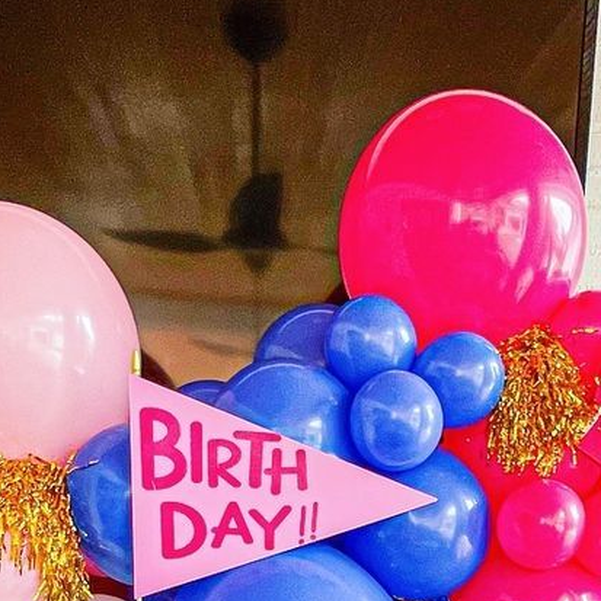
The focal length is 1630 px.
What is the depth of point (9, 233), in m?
2.43
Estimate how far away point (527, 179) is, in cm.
247.2
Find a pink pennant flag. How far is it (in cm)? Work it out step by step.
Location: (235, 491)
Endpoints: (133, 482), (432, 502)
Size in the image = √((432 - 133)² + (502 - 482)²) = 300 px
Physical size ≈ 43.4 cm
Depth = focal length · physical size / size in the image = 1630 · 43.4 / 300 = 235.8 cm
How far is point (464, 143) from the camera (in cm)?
251.0
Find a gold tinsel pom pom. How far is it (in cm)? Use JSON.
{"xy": [18, 521], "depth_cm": 232.8}
